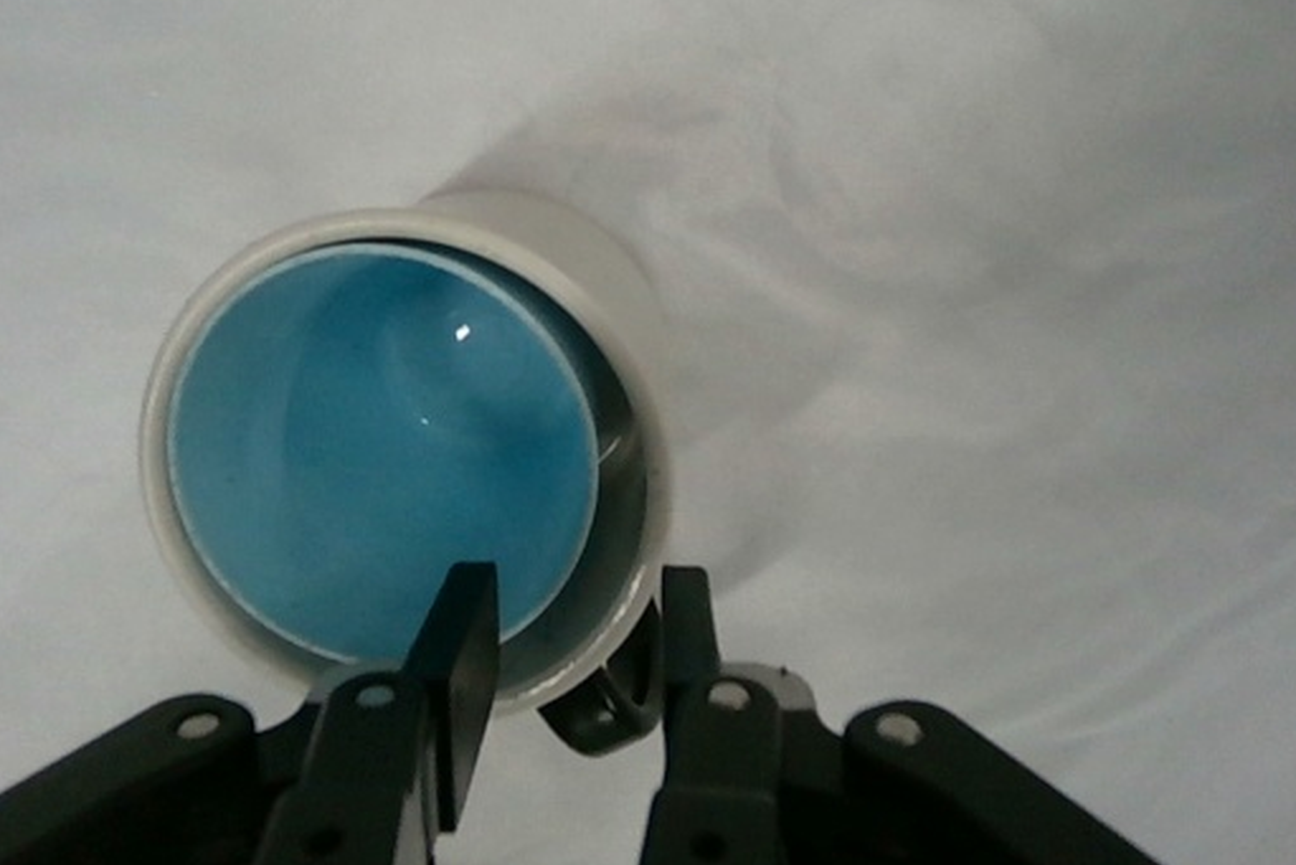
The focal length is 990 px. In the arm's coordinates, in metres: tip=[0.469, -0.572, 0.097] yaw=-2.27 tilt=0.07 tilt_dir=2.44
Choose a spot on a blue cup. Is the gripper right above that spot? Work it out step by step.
Blue cup: at (384, 404)
Where the gripper would land: (579, 634)
Error right in the picture ≈ -0.046 m
Error up in the picture ≈ 0.029 m
Picture right, in the arm's axes = (cos(yaw), sin(yaw)) = (cos(-2.27), sin(-2.27)) = (-0.644, -0.765)
Picture up, in the arm's axes = (-sin(yaw), cos(yaw)) = (0.765, -0.644)
Move = error right × picture right + error up × picture up = -0.046 × (-0.644, -0.765) + 0.029 × (0.765, -0.644) = (0.052, 0.017) m
Target = tip + move = (0.469, -0.572) + (0.052, 0.017) = (0.521, -0.555) m
Length of the move = √(0.052² + 0.017²) = 0.055 m
Lined up (within 0.02 m)? 0.055 ≥ 0.02, so no
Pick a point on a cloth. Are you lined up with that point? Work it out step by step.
Cloth: at (975, 24)
Where the gripper would land: (579, 634)
Error right in the picture ≈ 0.091 m
Error up in the picture ≈ 0.112 m
Picture right, in the arm's axes = (cos(yaw), sin(yaw)) = (cos(-2.27), sin(-2.27)) = (-0.644, -0.765)
Picture up, in the arm's axes = (-sin(yaw), cos(yaw)) = (0.765, -0.644)
Move = error right × picture right + error up × picture up = 0.091 × (-0.644, -0.765) + 0.112 × (0.765, -0.644) = (0.027, -0.142) m
Target = tip + move = (0.469, -0.572) + (0.027, -0.142) = (0.496, -0.714) m
Length of the move = √(0.027² + (-0.142)²) = 0.145 m
Lined up (within 0.02 m)? 0.145 ≥ 0.02, so no
